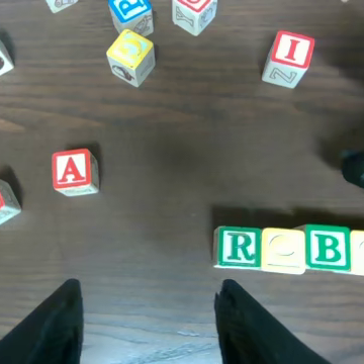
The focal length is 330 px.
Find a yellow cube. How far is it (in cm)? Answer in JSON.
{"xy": [130, 55], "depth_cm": 27.3}
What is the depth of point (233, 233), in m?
0.234
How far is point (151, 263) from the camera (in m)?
0.264
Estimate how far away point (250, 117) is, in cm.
28.5
